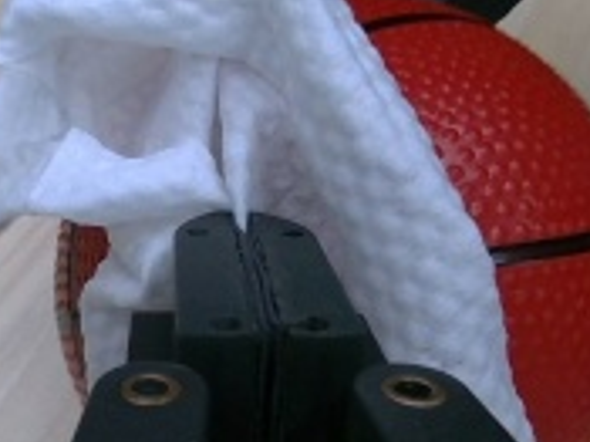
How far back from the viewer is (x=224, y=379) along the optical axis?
0.078 metres

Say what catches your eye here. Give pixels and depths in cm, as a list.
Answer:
- white wipe (207, 89): 11.3 cm

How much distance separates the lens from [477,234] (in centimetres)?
9.8

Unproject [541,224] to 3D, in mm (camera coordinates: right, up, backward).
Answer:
(34, -1, -110)

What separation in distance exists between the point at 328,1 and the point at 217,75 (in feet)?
0.072

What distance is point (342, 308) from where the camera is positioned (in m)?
0.085

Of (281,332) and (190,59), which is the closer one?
(281,332)

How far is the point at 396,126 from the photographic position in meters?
0.098

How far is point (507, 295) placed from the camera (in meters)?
0.106

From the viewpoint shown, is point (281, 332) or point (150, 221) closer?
point (281, 332)

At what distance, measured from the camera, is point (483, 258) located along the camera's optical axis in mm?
98

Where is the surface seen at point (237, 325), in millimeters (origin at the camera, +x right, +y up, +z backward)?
(-7, -12, -81)

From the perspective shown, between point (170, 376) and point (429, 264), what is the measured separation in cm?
3.9

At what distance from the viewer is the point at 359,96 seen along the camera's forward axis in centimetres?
9.7

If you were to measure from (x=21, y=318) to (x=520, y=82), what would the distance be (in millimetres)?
163

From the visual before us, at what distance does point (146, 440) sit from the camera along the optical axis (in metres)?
0.062

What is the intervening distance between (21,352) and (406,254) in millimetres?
156

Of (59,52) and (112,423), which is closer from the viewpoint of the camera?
(112,423)
